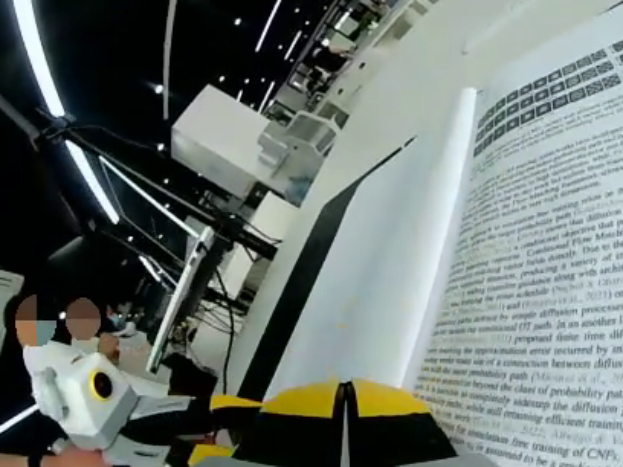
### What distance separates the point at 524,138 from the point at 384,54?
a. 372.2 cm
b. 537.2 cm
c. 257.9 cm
c.

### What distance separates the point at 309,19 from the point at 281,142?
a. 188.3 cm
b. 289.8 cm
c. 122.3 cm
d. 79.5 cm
b.

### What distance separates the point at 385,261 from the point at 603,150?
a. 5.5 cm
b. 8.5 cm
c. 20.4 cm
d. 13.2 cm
d.

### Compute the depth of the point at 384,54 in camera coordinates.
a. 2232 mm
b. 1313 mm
a.

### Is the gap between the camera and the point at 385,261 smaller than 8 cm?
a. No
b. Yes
a.

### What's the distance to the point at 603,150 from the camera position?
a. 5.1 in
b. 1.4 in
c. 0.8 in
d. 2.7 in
d.

